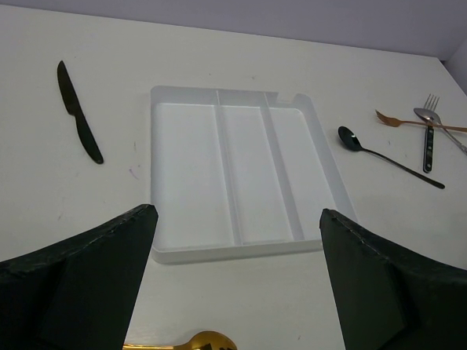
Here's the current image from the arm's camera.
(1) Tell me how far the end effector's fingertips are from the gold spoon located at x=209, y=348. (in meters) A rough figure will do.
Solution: around 0.23 m
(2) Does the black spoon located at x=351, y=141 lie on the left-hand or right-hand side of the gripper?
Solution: right
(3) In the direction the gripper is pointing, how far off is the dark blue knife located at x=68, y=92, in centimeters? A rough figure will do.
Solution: around 30 cm
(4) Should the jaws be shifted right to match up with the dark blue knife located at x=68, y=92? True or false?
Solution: false
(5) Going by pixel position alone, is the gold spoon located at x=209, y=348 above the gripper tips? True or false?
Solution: false
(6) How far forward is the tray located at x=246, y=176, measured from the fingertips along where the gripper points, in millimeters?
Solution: around 204 mm
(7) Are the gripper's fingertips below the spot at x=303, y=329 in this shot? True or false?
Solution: false
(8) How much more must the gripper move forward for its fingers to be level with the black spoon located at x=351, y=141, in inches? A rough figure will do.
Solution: around 12 in
